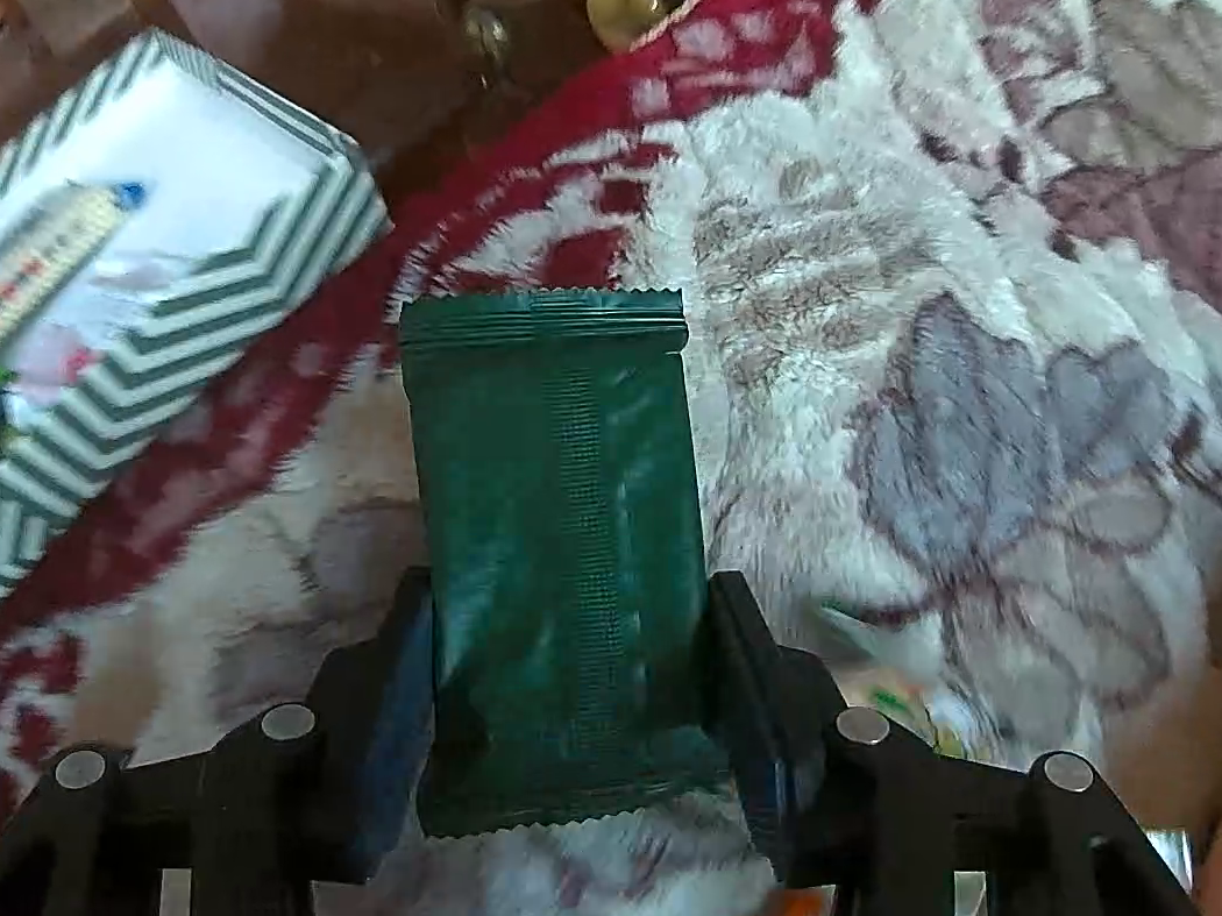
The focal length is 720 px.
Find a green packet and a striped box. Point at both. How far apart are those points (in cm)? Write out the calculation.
Green packet: pixel (551, 413), depth ≈ 12.2 cm
Striped box: pixel (162, 361), depth ≈ 18.2 cm
Offset across the image ≈ 11.4 cm
Depth offset = 18.2 - 12.2 = 6.0 cm
Straight-line distance = sqrt(offset across the image^2 + depth offset^2) = sqrt(11.4^2 + 6.0^2) = 12.9 cm
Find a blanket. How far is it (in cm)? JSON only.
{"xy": [1042, 156], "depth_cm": 23.1}
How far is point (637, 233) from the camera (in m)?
0.220
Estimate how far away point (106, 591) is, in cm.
19.1
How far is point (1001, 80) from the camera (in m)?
0.232
